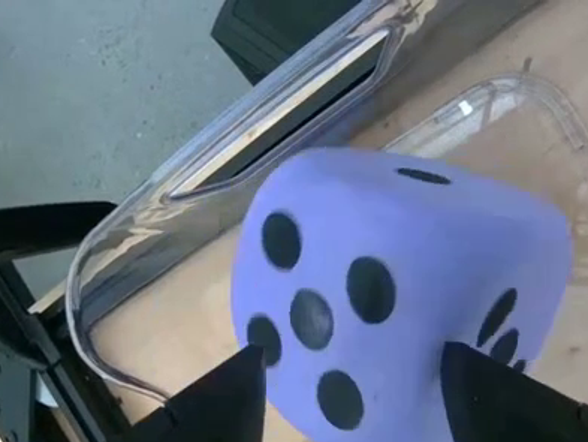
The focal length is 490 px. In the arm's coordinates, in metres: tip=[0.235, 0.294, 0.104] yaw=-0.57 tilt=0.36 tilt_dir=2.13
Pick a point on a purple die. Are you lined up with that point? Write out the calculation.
Purple die: pixel (400, 300)
Where the gripper would land: (359, 347)
Gap right in the picture ≈ 0.009 m
Gap up in the picture ≈ 0.013 m
Picture right, in the arm's axes = (cos(yaw), sin(yaw)) = (cos(-0.57), sin(-0.57)) = (0.842, -0.540)
Picture up, in the arm's axes = (-sin(yaw), cos(yaw)) = (0.540, 0.842)
Move = gap right × picture right + gap up × picture up = 0.009 × (0.842, -0.540) + 0.013 × (0.540, 0.842) = (0.015, 0.006) m
Target = tip + move = (0.235, 0.294) + (0.015, 0.006) = (0.250, 0.300) m
Distance to move = √(0.015² + 0.006²) = 0.016 m
Lined up (within 0.02 m)? 0.016 < 0.02, so yes
